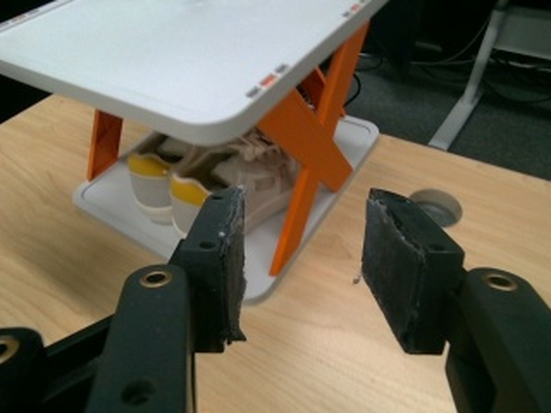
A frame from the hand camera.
Operator: How far away does pixel (427, 43) sit from the point where this was shot? (in cm) Round it.
Robot: It's about 178 centimetres away.
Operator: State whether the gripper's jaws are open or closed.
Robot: They are open.
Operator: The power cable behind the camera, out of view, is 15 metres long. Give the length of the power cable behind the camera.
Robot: 15 metres
Operator: Give me the range from the camera to pixel (21, 28). (in cm) Round it.
Robot: I'd estimate 27 centimetres.
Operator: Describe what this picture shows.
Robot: A robot gripper's two dark fingers reach over a wooden table where a small two-level rack holds a pair of shoes on its lower level.
Operator: Compute the depth of the shoes at (195, 184) in camera coordinates. (in cm) Round it.
Robot: Maybe 28 centimetres.
Operator: Depth to the shelf at (169, 52), please. (in cm) Round it.
Robot: 23 centimetres.
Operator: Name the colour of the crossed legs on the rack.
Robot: The crossed legs are orange.
